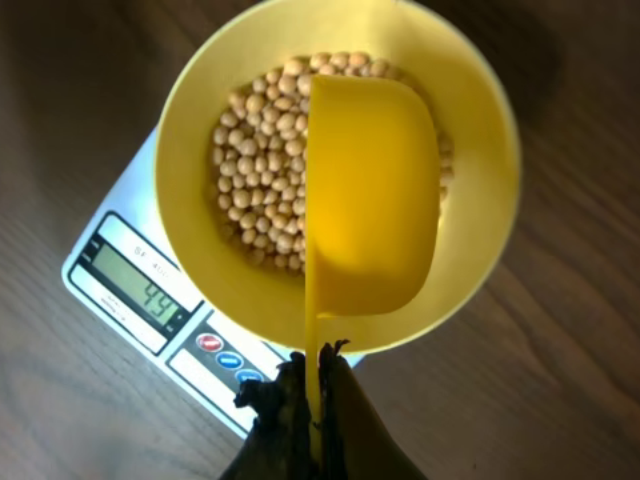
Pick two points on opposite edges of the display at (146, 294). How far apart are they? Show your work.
True span: about 5.3 cm
Edge pixels: (98, 252), (173, 318)
Span in pixels = sqrt((173 - 98)^2 + (318 - 252)^2) = 100 px
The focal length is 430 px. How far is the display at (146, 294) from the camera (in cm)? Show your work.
Depth = focal length * true span / span in pixels = 430 * 5.3 / 100 = 22.8 cm
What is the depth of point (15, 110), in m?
0.238
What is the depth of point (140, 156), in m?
0.211
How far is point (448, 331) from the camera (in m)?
0.232
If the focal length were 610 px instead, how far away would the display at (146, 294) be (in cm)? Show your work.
Depth = focal length * true span / span in pixels = 610 * 5.3 / 100 = 32.3 cm
